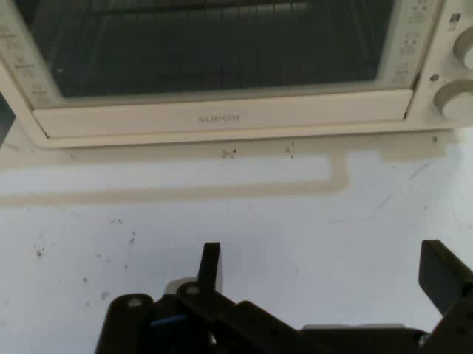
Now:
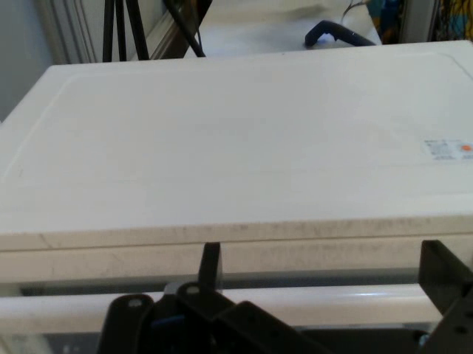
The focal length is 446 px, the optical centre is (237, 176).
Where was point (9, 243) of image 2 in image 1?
out of view
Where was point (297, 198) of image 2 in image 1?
out of view
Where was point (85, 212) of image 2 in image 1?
out of view
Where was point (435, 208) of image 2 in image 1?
out of view
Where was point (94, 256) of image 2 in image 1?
out of view
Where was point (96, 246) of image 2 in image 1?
out of view
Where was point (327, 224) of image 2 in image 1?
out of view
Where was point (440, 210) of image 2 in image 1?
out of view
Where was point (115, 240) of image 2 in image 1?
out of view
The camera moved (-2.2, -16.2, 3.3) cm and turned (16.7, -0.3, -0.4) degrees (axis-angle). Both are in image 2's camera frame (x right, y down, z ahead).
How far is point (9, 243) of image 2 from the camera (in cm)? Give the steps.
Match in image 1: out of view, so can't triangulate
Depth by eye ~ 31.5 cm
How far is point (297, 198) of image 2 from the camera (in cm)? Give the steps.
Match in image 1: out of view, so can't triangulate
Depth by eye ~ 31.9 cm
